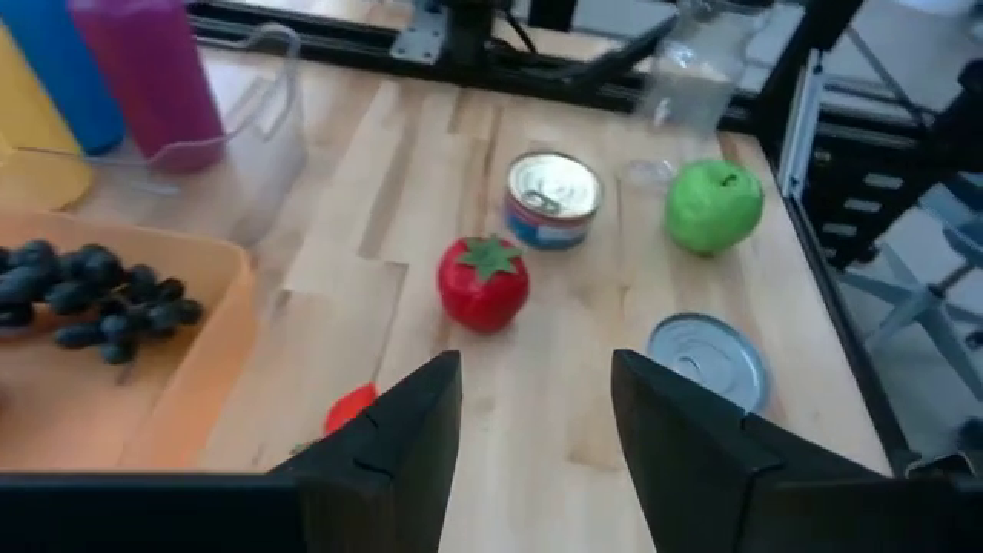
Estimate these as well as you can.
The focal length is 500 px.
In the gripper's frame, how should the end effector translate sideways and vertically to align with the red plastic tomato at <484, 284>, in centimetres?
Left by 1.8 centimetres, down by 5.9 centimetres.
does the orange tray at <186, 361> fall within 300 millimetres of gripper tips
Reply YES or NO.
YES.
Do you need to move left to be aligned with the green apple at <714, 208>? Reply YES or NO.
NO.
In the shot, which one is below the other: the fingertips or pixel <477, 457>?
Pixel <477, 457>.
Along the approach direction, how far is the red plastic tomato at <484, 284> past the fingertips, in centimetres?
21.1 centimetres.
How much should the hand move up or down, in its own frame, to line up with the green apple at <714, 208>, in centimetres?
Down by 2.7 centimetres.
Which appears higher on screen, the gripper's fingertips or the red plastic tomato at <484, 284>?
The red plastic tomato at <484, 284>.
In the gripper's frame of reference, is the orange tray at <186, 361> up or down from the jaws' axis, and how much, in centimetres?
Down by 7.1 centimetres.
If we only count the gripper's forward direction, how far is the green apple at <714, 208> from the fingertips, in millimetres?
306 millimetres.
